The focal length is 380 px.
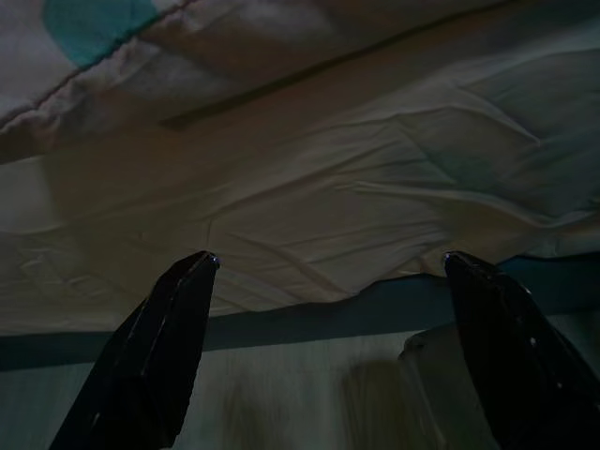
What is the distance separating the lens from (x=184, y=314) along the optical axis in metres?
0.085

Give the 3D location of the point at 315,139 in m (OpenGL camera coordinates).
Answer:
(0.006, 0.041, -0.188)

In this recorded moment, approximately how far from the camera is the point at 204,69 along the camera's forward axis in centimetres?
13.8

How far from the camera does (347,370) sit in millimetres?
489

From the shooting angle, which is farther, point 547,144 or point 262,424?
point 262,424

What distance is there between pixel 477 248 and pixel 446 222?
0.049m

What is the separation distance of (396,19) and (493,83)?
0.063 meters

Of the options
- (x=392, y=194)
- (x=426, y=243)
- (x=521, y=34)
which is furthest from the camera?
(x=426, y=243)

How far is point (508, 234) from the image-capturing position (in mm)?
266

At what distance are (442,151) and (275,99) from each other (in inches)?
3.73

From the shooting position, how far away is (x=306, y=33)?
0.439 ft

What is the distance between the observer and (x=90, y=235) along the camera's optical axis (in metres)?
0.245

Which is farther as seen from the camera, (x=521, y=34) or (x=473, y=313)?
(x=521, y=34)

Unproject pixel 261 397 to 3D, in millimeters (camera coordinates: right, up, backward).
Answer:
(-55, -228, -498)

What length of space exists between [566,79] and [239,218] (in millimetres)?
183

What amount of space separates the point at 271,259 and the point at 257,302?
0.076 metres

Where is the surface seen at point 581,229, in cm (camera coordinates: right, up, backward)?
(19.6, -0.4, -26.7)

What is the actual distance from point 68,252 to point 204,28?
20.6cm

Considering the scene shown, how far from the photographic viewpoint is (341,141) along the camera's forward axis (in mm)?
191

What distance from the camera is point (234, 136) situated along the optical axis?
0.180 m

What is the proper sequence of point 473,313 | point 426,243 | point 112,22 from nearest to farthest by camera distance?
point 473,313 < point 112,22 < point 426,243

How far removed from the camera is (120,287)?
0.307 meters

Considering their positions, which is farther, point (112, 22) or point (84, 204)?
point (84, 204)
